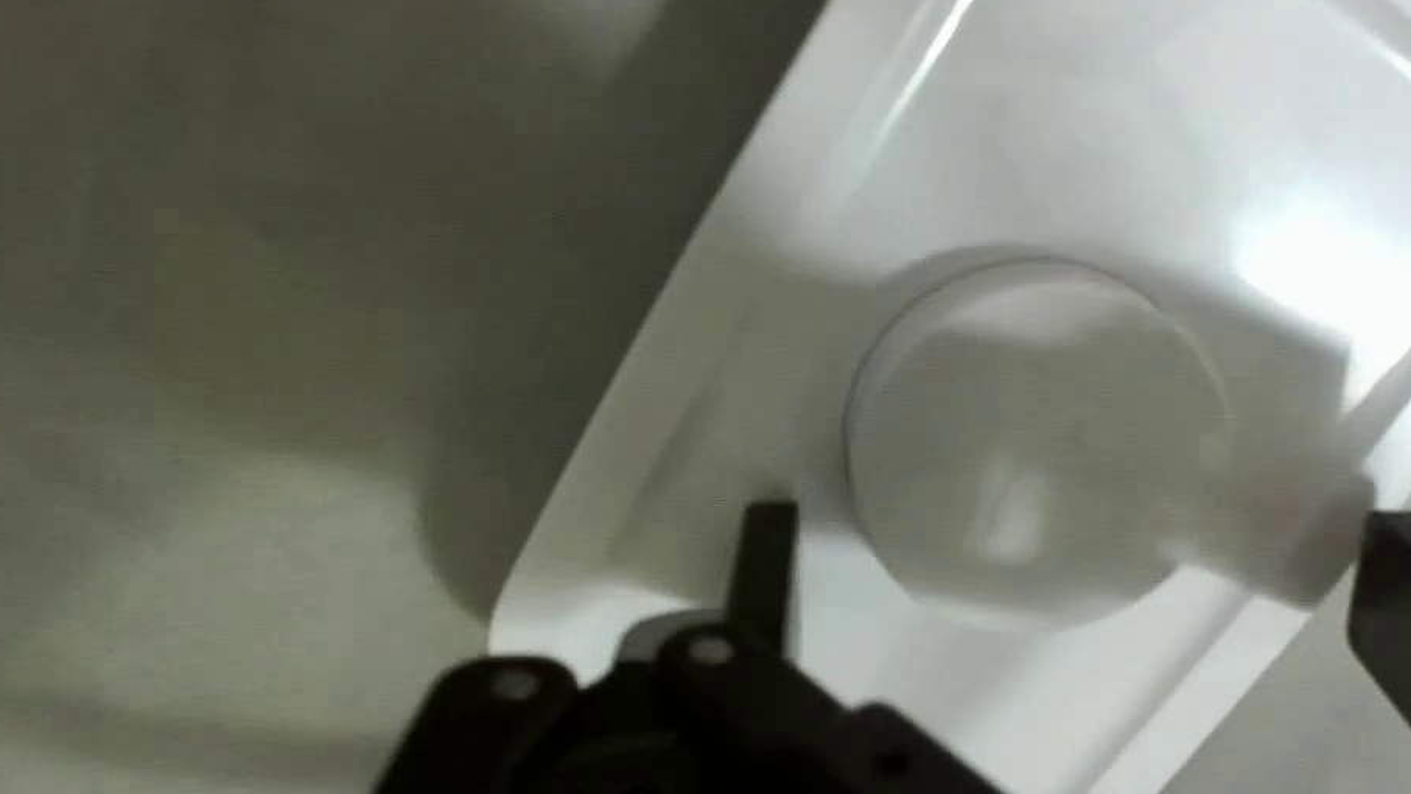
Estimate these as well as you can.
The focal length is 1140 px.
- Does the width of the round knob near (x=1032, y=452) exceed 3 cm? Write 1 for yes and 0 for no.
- 1
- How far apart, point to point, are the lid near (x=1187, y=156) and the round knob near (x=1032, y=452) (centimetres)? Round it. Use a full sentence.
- Taking depth into account, the lid near (x=1187, y=156) and the round knob near (x=1032, y=452) are 4 cm apart.
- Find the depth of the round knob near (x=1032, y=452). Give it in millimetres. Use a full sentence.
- The estimated depth of the round knob near (x=1032, y=452) from the camera is 151 mm.
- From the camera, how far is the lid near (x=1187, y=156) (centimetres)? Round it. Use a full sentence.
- Along the camera's viewing axis, the lid near (x=1187, y=156) is 15 cm out.
